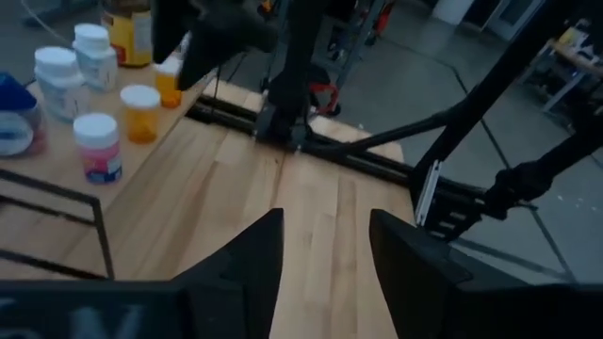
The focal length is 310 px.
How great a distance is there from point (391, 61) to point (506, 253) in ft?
9.776

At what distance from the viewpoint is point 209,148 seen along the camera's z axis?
2.182 feet

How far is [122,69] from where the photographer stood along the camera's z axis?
1.676 feet

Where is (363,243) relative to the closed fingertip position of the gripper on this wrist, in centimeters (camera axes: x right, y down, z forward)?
(11.1, 12.5, 51.1)

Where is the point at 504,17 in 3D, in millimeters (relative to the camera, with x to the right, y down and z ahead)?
(3740, -2888, 5615)

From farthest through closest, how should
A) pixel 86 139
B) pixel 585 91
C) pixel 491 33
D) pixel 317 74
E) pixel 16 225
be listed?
1. pixel 491 33
2. pixel 585 91
3. pixel 317 74
4. pixel 16 225
5. pixel 86 139

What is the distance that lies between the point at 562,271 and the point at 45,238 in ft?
9.666

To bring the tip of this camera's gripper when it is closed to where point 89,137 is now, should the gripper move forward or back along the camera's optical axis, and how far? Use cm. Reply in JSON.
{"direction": "forward", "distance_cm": 19.3}

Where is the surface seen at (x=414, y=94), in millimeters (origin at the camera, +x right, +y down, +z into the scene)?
(1334, -940, 3672)

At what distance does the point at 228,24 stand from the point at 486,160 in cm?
345.9

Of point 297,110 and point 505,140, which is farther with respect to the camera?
point 505,140

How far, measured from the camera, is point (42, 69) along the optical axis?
352 mm

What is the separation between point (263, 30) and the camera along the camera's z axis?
0.248 m

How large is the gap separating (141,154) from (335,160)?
18.51 inches

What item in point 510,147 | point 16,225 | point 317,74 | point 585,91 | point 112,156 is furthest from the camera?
point 585,91

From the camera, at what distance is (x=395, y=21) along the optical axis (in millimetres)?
5553

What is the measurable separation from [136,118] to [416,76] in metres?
4.305

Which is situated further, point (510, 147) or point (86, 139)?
point (510, 147)

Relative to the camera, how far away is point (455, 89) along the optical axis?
4.266 meters

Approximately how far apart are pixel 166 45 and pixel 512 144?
13.600 feet

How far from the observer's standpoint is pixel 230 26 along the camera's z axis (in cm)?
23.1

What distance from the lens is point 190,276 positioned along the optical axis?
0.204 ft

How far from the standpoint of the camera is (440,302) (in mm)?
64

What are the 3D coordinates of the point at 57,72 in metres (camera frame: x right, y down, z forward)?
(-0.291, -0.118, 0.356)

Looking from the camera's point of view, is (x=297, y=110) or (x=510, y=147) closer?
(x=297, y=110)

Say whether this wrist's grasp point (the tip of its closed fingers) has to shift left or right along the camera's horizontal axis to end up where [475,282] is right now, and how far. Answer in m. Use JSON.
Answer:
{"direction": "right", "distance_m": 0.023}

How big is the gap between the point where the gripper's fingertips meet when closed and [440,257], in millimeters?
45
